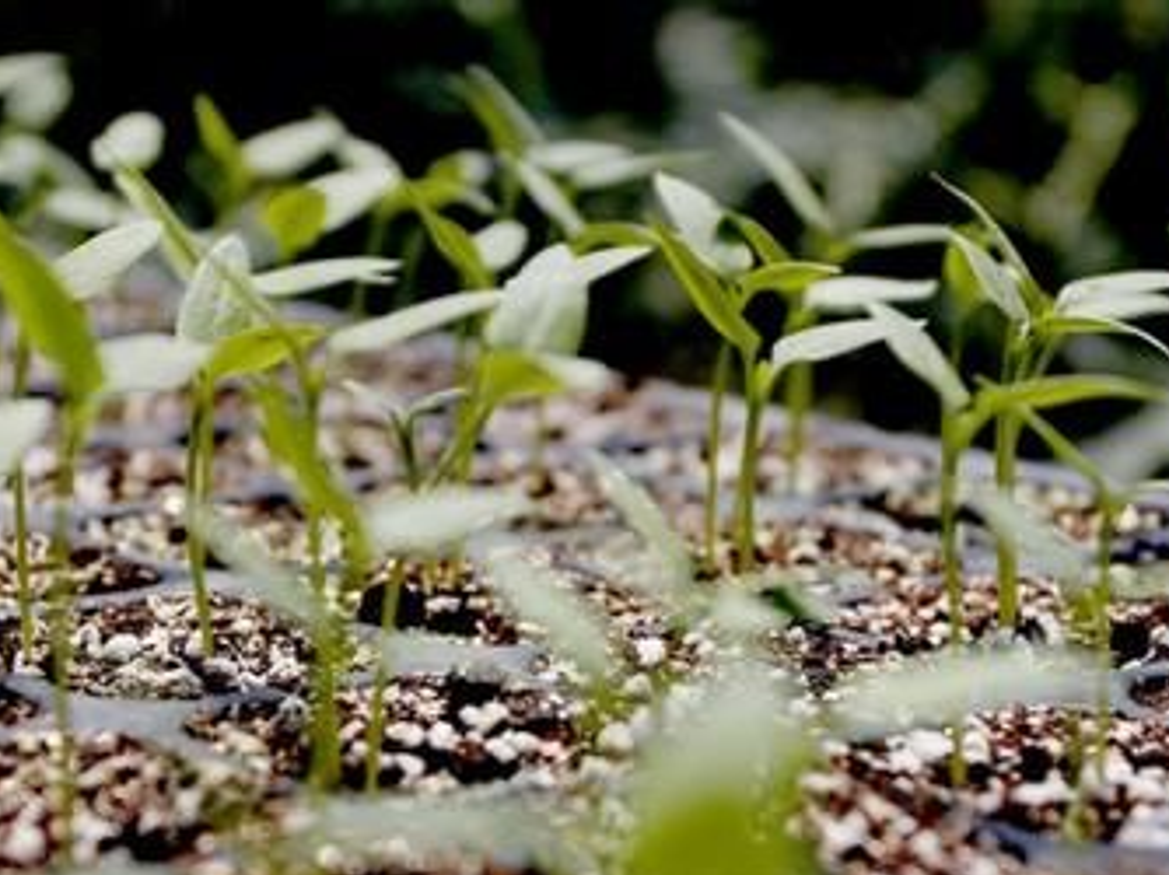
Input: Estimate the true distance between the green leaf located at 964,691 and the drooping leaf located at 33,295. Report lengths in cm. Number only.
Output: 10.1
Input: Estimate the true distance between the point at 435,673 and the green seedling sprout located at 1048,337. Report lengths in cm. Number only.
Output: 9.0
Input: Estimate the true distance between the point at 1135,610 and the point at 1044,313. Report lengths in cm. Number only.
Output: 7.5
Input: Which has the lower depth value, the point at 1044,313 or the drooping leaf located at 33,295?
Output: drooping leaf located at 33,295
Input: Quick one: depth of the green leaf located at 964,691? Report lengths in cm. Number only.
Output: 39.2
